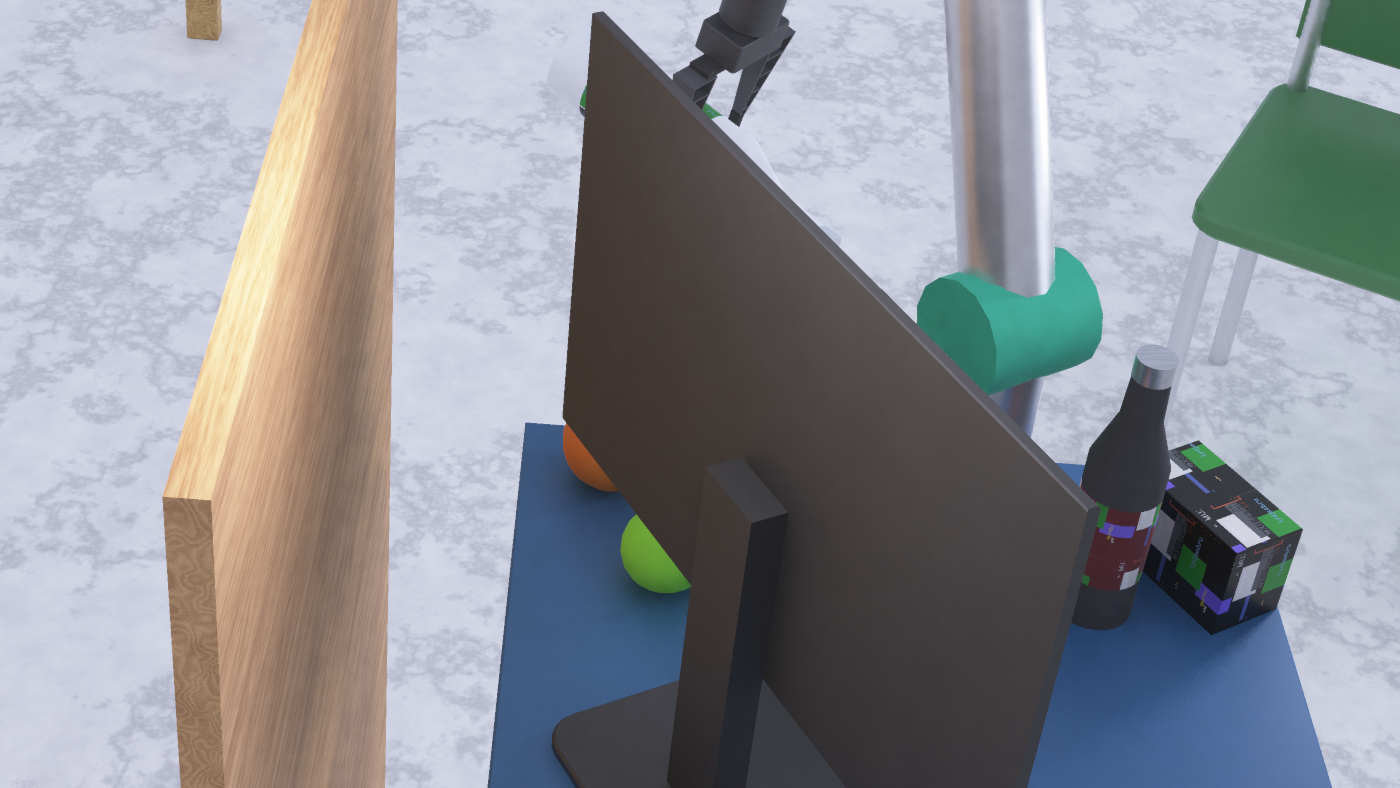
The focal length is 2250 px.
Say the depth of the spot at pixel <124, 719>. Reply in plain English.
Around 2.53m.

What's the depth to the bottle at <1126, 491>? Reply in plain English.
I'd estimate 1.59m.

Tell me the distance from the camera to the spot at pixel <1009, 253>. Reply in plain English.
Estimated at 1.62m.

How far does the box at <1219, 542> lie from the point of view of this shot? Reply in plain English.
Roughly 1.65m from the viewpoint.

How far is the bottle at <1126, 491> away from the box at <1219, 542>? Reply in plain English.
approx 0.10m

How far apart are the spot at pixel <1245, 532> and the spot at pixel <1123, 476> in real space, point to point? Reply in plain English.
About 0.13m apart.

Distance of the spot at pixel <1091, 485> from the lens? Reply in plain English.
That's 1.61m.

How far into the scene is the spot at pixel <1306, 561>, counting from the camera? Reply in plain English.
The camera is 2.96m from the spot at pixel <1306, 561>.

